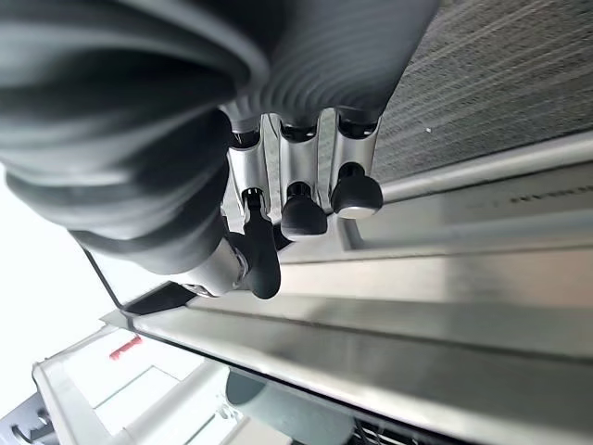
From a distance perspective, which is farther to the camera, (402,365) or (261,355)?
(261,355)

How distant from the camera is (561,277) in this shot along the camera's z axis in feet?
0.362

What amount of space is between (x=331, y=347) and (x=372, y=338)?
0.058 ft

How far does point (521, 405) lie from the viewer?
0.071 meters

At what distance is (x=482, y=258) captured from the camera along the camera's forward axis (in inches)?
5.71

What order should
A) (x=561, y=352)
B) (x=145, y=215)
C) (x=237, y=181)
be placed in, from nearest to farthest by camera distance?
(x=145, y=215) < (x=561, y=352) < (x=237, y=181)

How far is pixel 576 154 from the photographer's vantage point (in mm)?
204

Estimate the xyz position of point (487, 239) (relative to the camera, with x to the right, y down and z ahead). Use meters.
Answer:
(0.111, 0.001, 0.158)

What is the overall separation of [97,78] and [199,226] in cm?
3.6

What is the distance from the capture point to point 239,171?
14.0 cm

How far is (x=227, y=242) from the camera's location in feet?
0.340

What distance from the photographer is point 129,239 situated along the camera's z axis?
6.6cm

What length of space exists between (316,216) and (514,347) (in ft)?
0.273

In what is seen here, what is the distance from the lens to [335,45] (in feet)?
0.222

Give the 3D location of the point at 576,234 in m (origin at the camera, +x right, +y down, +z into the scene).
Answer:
(0.134, -0.001, 0.132)

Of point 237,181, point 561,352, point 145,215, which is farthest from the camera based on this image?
point 237,181

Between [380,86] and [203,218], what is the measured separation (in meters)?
0.064

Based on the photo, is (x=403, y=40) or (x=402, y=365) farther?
(x=402, y=365)

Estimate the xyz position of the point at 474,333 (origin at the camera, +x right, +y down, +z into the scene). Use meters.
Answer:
(0.067, 0.033, 0.101)

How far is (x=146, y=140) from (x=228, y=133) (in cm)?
2.2

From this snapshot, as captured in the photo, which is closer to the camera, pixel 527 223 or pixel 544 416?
pixel 544 416

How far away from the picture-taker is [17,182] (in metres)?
0.054

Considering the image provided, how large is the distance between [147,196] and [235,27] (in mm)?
33
